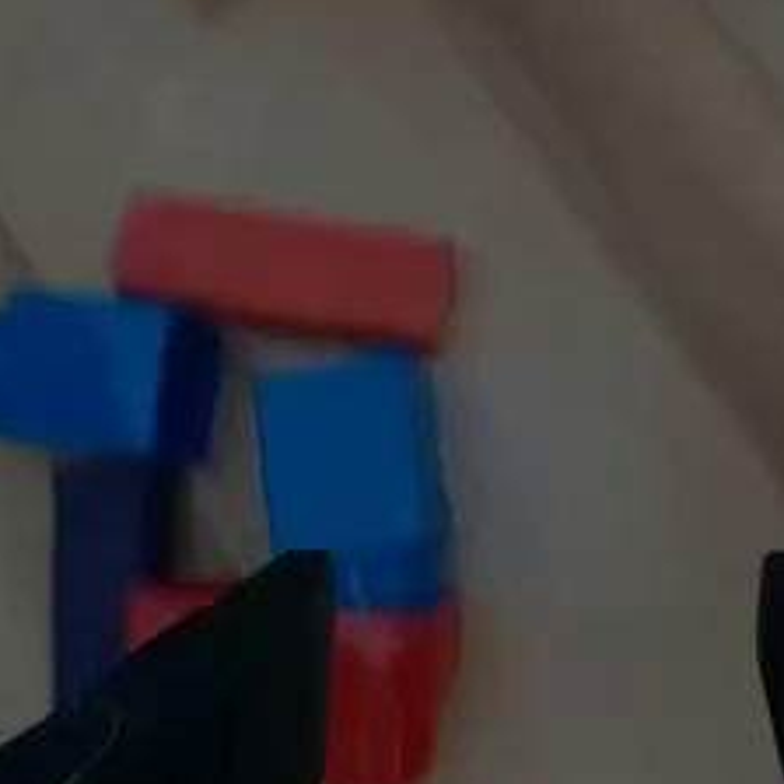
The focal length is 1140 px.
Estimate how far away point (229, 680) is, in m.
0.076
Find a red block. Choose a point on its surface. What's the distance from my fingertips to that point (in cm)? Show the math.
Where the fingertips would meet: pixel (558, 598), depth ≈ 10.9 cm
Red block: pixel (292, 274), depth ≈ 25.2 cm
Forward = object depth - fingertip depth = 25.2 - 10.9 = 14.3 cm
Right of the fingertips ≈ -4.5 cm
Down from the fingertips ≈ -4.7 cm
Distance = √(forward² + right² + down²) = √(14.3² + (-4.5)² + (-4.7)²) = 15.7 cm
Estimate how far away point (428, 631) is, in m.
0.221
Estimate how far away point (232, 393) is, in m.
0.265
